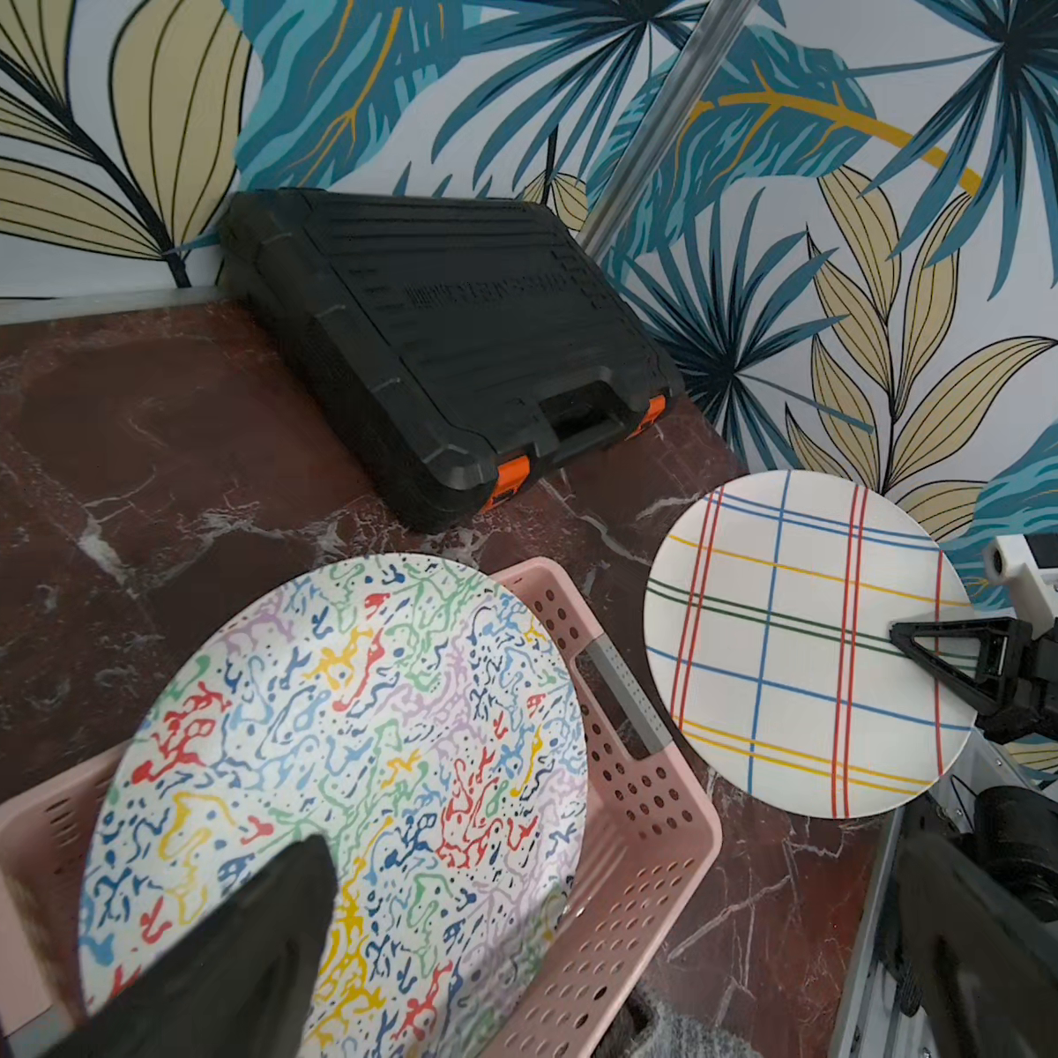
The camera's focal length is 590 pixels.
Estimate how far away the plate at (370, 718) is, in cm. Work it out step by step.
Real size ≈ 25.0 cm
Edge pixels: (126, 754), (579, 850)
Size in the image = √((579 - 126)² + (850 - 754)²) = 463 px
Distance = focal length × real size / size in the image = 590 × 25.0 / 463 = 31.9 cm
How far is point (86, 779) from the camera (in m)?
0.228
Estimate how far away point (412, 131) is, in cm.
52.4
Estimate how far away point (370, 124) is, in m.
0.489
